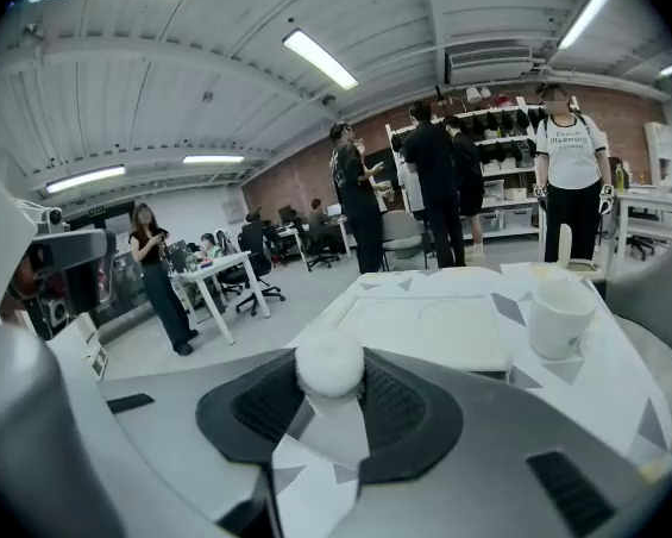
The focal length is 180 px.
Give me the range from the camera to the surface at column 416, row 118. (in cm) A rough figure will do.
The surface at column 416, row 118 sits about 121 cm away.
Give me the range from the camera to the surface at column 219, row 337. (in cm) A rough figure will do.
The surface at column 219, row 337 sits about 179 cm away.
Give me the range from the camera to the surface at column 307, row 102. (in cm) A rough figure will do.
The surface at column 307, row 102 sits about 209 cm away.
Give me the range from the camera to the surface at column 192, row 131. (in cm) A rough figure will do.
The surface at column 192, row 131 sits about 199 cm away.
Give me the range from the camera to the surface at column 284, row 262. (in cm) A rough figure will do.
The surface at column 284, row 262 sits about 448 cm away.
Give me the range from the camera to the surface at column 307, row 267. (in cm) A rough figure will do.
The surface at column 307, row 267 sits about 335 cm away.
